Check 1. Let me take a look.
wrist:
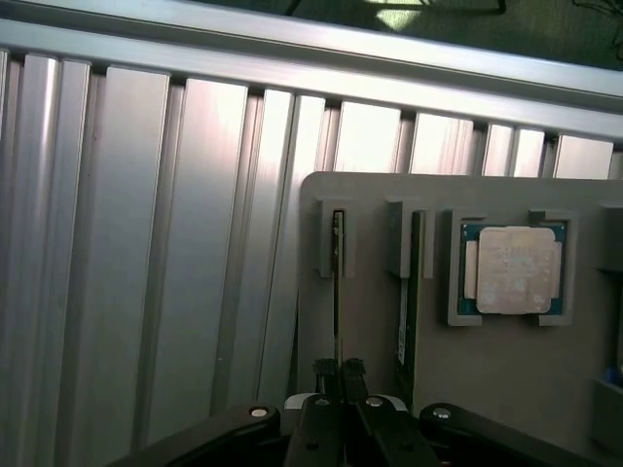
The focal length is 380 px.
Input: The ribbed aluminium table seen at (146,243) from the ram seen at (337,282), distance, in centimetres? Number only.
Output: 10.1
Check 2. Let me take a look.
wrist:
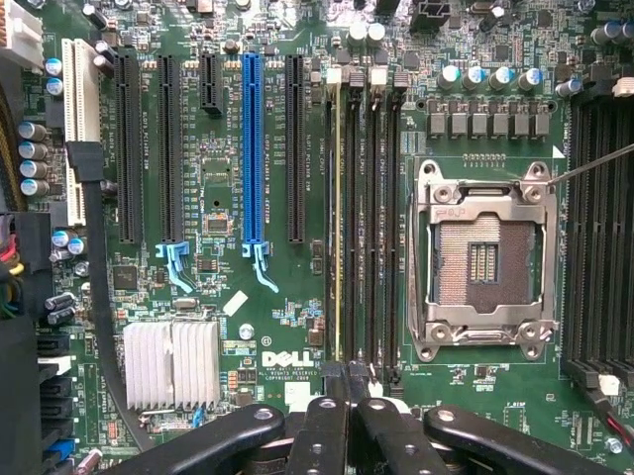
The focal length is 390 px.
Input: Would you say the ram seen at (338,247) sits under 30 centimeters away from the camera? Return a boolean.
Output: True
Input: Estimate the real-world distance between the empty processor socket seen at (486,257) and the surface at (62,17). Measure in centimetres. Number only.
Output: 24.2
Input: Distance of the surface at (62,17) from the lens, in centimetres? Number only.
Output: 18.9
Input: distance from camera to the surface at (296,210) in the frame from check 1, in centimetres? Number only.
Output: 20.0
